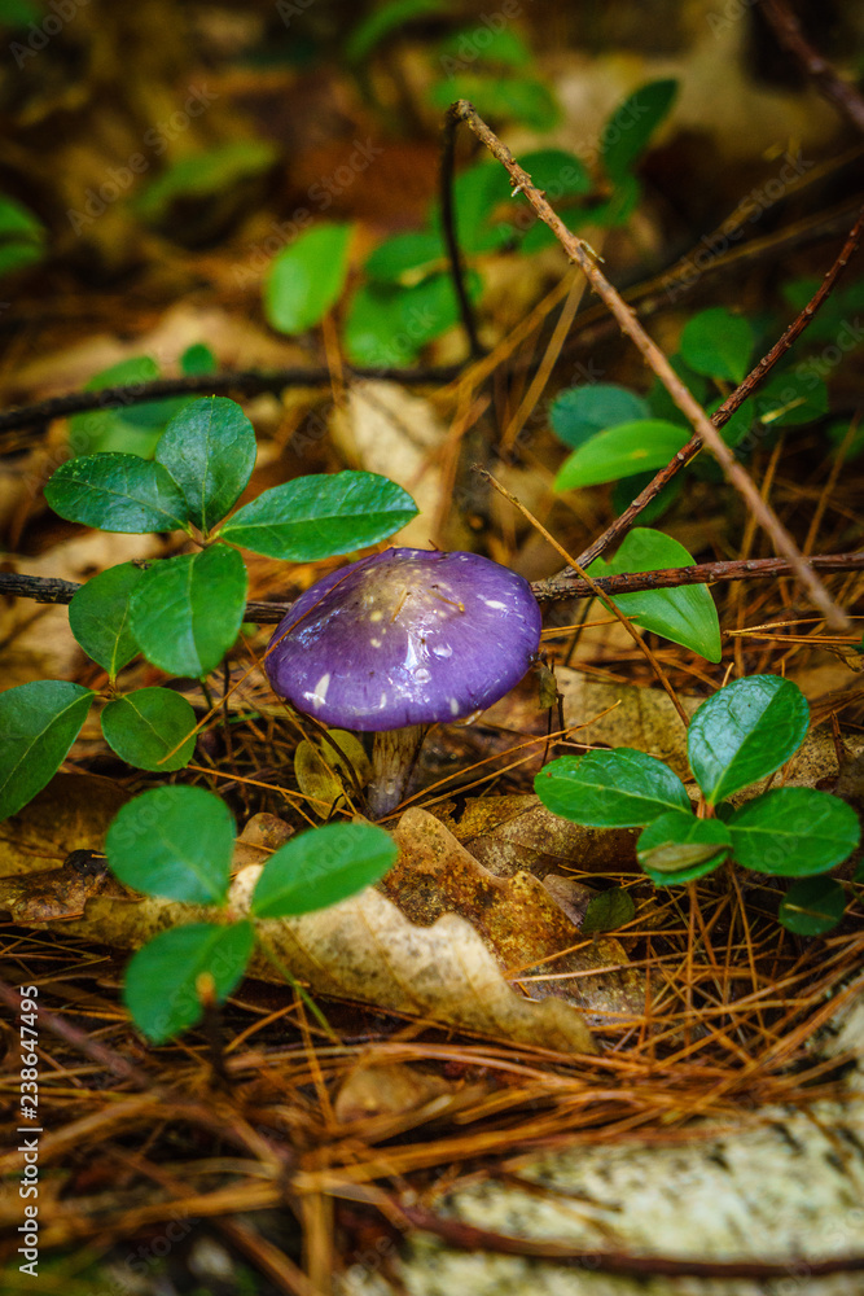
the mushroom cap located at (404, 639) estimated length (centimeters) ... 5
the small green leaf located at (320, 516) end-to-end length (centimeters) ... 3
